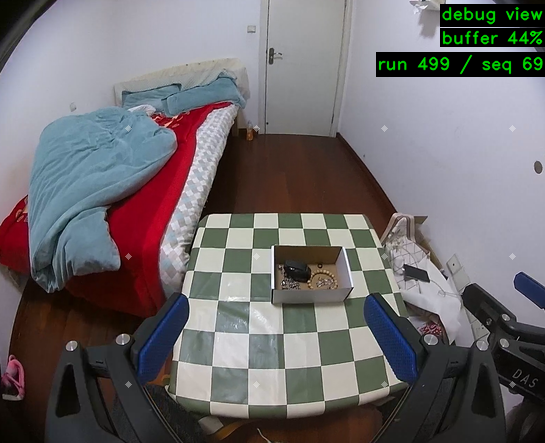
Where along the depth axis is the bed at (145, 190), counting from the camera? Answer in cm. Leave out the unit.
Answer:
68.1
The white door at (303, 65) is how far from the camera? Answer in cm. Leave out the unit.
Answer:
176.7
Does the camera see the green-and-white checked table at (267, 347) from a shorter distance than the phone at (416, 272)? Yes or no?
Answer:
Yes.
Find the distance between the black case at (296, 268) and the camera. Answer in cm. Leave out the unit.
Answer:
47.9
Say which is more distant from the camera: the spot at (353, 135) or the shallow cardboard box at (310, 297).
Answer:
spot at (353, 135)
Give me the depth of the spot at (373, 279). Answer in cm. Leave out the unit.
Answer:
51.0
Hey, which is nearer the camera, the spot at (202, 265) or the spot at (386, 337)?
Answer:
spot at (386, 337)
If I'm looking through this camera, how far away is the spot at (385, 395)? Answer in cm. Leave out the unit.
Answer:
29.2
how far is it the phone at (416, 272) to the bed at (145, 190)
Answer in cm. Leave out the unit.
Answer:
117.8
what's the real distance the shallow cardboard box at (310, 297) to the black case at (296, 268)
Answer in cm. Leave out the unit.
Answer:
7.6
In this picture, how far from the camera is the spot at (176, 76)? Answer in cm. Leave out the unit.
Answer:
168.2
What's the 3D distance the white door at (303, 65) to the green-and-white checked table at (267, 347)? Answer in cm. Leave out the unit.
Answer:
236.5
